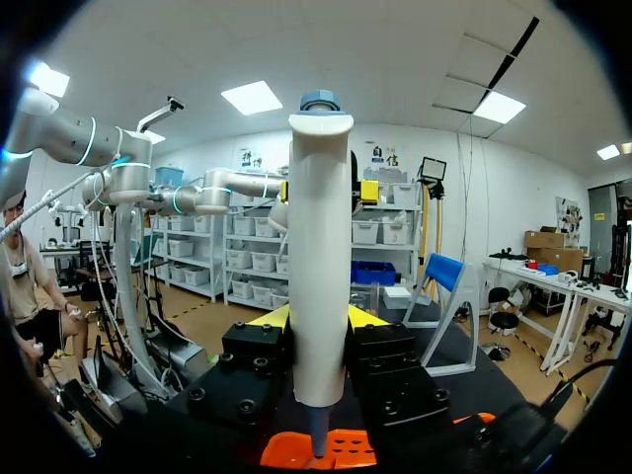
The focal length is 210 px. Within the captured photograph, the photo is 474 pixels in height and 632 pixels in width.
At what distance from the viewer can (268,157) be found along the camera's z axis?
9.759 ft

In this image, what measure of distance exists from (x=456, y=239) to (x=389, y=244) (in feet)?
3.87

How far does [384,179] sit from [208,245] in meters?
2.93

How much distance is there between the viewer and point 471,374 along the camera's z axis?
0.30 m

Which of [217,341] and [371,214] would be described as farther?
[371,214]

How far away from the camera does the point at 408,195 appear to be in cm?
205.2

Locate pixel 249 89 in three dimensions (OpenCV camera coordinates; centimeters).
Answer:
(-79.7, -158.8, 185.6)

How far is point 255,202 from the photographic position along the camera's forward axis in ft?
8.05

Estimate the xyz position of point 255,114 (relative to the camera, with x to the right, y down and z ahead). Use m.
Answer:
(-0.907, -1.627, 2.489)

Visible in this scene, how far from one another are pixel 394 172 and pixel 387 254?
3.588 ft

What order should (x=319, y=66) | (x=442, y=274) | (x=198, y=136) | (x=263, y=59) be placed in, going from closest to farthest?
(x=442, y=274), (x=263, y=59), (x=319, y=66), (x=198, y=136)

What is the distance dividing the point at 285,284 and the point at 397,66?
9.142ft

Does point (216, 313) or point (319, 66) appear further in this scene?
point (216, 313)

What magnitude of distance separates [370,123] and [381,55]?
137.3 centimetres

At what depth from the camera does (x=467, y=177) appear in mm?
2365

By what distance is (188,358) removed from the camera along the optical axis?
0.82m

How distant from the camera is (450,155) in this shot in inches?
95.37

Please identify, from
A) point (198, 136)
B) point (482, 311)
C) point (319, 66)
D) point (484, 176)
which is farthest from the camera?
point (198, 136)

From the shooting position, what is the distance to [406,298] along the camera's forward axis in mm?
806

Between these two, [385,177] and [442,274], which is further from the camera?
[385,177]

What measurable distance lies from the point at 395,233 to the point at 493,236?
1790 millimetres

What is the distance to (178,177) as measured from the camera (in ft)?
9.90

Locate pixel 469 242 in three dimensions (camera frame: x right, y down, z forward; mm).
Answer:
(2081, 166, 2363)
